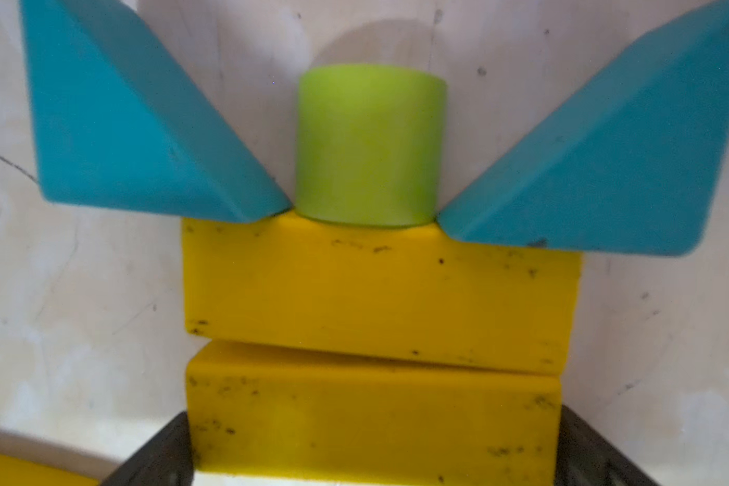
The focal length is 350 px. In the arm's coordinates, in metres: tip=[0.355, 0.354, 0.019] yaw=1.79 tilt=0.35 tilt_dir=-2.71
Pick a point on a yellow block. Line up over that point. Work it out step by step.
Yellow block: at (290, 281)
Spot straight below the gripper: (366, 436)
Error right in the picture ~ -0.017 m
Error up in the picture ~ 0.042 m
Picture right, in the arm's axes = (cos(yaw), sin(yaw)) = (cos(1.79), sin(1.79)) = (-0.217, 0.976)
Picture up, in the arm's axes = (-sin(yaw), cos(yaw)) = (-0.976, -0.217)
Move = error right * picture right + error up * picture up = -0.017 * (-0.217, 0.976) + 0.042 * (-0.976, -0.217) = (-0.037, -0.026) m
New position = tip + move = (0.355, 0.354) + (-0.037, -0.026) = (0.318, 0.328) m
Distance to move = sqrt((-0.037)**2 + (-0.026)**2) = 0.045 m
Lined up already (within 0.02 m)? 0.045 >= 0.02, so no
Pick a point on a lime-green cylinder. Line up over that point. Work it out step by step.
Lime-green cylinder: at (370, 109)
Spot straight below the gripper: (366, 436)
Error right in the picture ~ 0.002 m
Error up in the picture ~ 0.076 m
Picture right, in the arm's axes = (cos(yaw), sin(yaw)) = (cos(1.79), sin(1.79)) = (-0.217, 0.976)
Picture up, in the arm's axes = (-sin(yaw), cos(yaw)) = (-0.976, -0.217)
Move = error right * picture right + error up * picture up = 0.002 * (-0.217, 0.976) + 0.076 * (-0.976, -0.217) = (-0.075, -0.015) m
New position = tip + move = (0.355, 0.354) + (-0.075, -0.015) = (0.280, 0.339) m
Distance to move = sqrt((-0.075)**2 + (-0.015)**2) = 0.076 m
Lined up already (within 0.02 m)? 0.076 >= 0.02, so no
